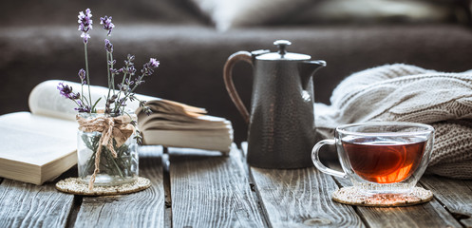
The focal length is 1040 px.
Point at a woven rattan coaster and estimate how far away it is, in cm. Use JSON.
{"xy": [381, 198], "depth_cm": 117.6}
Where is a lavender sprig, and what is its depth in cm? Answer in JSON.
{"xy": [126, 71], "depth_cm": 123.8}
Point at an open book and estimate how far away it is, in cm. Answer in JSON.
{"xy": [183, 126], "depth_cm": 143.3}
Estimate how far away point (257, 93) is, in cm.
138.6
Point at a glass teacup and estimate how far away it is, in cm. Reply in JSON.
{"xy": [380, 155], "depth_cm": 116.0}
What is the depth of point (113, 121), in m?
1.247
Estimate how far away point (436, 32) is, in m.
2.003
